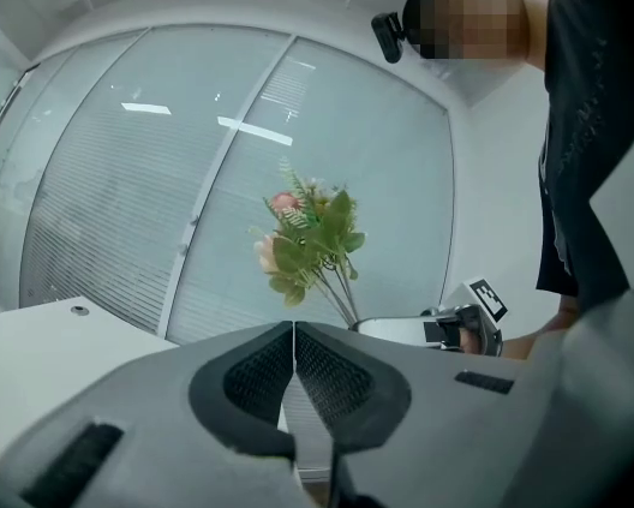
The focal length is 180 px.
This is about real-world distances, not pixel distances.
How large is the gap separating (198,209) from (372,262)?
656 millimetres

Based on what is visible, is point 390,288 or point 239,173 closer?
point 239,173

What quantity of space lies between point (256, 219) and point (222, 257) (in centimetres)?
17.0

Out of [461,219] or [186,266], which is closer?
[186,266]

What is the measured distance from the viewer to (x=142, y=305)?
1.487ft

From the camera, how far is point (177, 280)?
49.1 centimetres

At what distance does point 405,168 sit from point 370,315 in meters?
0.658

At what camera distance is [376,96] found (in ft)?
2.415

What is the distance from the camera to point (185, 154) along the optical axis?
0.492 meters

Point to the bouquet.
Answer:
[311, 238]

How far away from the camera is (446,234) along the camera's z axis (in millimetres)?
818

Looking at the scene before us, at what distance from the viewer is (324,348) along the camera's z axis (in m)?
0.084

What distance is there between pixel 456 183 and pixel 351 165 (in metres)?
0.658

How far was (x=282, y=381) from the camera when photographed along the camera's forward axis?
9.7 centimetres

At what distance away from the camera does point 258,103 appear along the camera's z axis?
0.571m

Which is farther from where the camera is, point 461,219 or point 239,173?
point 461,219

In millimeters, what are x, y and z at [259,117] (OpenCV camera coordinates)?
(-214, -541, 573)

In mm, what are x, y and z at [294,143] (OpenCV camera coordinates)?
(-77, -422, 612)
